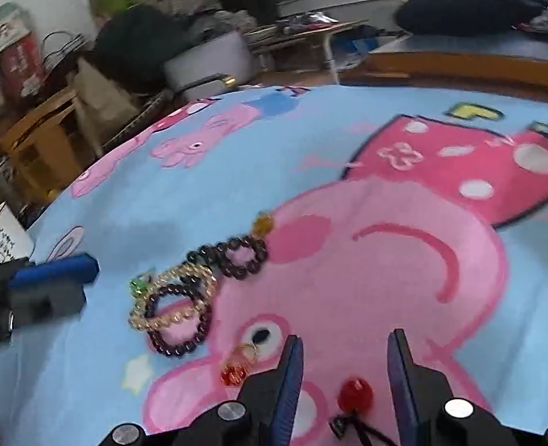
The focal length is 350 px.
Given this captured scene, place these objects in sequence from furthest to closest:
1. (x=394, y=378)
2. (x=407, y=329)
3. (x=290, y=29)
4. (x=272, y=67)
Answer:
(x=272, y=67), (x=290, y=29), (x=407, y=329), (x=394, y=378)

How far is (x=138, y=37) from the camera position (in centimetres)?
149.0

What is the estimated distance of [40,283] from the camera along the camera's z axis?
13.9 centimetres

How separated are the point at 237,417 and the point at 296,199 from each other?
207 millimetres

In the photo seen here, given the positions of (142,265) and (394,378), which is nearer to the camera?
(394,378)

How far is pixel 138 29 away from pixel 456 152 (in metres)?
1.752

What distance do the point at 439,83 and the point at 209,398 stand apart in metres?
0.437

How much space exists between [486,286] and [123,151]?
0.616m

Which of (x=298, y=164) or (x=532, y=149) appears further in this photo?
(x=298, y=164)

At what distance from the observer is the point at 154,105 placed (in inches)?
64.63

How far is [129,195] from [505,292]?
40.3 cm

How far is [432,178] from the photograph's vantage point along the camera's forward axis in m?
0.232

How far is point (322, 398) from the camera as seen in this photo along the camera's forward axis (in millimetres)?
138

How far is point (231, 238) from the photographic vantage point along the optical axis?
26.0 cm

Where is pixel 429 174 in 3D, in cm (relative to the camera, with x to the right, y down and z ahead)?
(11.2, -3.7, 23.7)

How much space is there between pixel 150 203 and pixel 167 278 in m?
0.146

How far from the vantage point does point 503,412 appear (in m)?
0.099

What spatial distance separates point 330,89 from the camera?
47.8 cm

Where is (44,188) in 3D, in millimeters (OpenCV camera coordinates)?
(-1096, -186, 1405)

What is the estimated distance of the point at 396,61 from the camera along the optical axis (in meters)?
0.444

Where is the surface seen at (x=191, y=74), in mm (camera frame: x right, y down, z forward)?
(-433, -734, 1616)

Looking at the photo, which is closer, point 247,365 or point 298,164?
point 247,365

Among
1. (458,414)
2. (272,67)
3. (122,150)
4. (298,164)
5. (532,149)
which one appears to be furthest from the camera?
(272,67)
